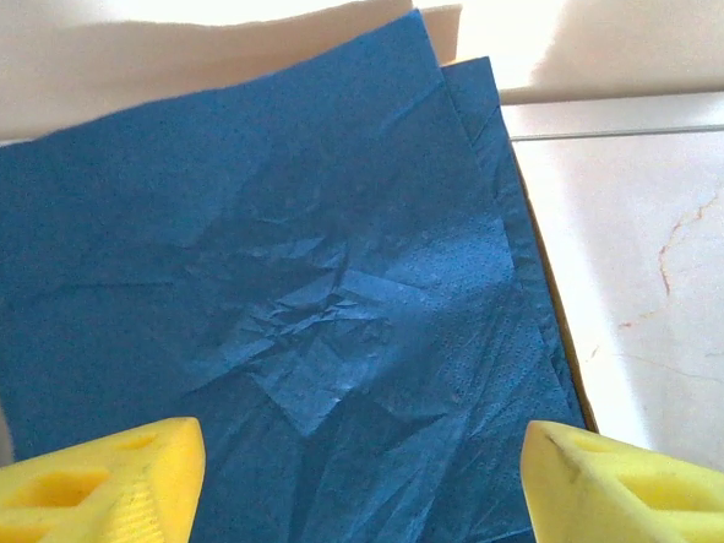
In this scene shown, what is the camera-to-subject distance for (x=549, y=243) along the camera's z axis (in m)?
0.24

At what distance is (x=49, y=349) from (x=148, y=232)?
6.0 cm

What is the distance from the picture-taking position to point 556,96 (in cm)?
27.3

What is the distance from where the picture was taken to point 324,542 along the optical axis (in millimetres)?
167

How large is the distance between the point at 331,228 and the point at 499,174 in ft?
0.23

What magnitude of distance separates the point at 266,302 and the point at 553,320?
108 millimetres

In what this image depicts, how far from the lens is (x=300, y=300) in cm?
18.4

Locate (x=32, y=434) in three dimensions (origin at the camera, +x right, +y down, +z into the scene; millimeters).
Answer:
(-126, 62, 181)

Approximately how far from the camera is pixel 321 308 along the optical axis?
0.599ft

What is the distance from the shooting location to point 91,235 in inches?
7.62

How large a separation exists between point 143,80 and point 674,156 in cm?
28.5

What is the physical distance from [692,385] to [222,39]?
0.28 meters

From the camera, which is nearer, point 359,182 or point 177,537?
point 177,537

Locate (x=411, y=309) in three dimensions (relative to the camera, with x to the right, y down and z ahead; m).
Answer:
(0.018, 0.014, 0.180)

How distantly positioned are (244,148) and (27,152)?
9.0 centimetres

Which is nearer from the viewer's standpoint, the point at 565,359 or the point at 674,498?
the point at 674,498

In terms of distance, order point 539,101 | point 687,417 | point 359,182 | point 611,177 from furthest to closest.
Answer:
1. point 539,101
2. point 611,177
3. point 687,417
4. point 359,182

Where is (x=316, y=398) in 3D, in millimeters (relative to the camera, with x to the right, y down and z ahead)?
(-17, 47, 178)

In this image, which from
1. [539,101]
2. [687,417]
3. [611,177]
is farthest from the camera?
[539,101]

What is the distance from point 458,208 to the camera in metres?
0.18

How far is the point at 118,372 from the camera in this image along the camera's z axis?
0.18 meters

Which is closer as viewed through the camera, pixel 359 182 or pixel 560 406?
pixel 560 406

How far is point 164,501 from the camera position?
0.252 ft
